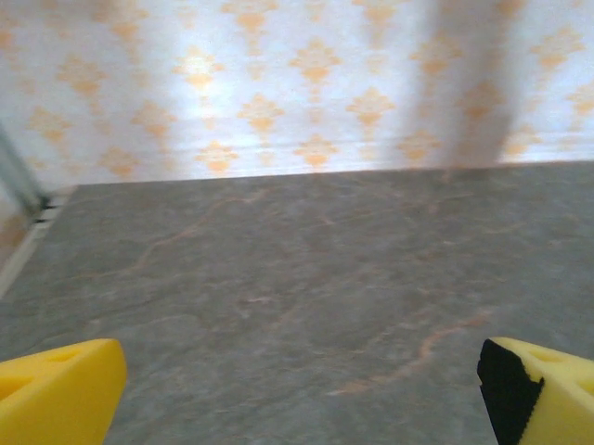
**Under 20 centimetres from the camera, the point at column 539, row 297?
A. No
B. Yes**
A. No

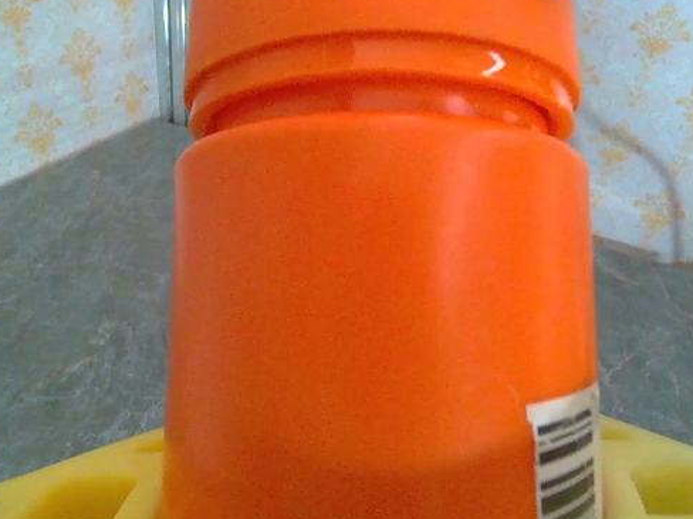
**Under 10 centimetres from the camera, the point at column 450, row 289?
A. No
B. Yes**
B. Yes

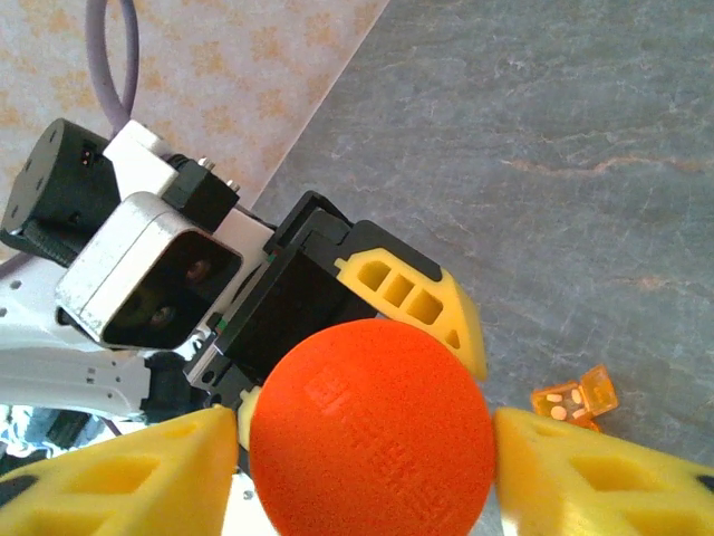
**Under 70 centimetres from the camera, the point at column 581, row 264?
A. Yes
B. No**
A. Yes

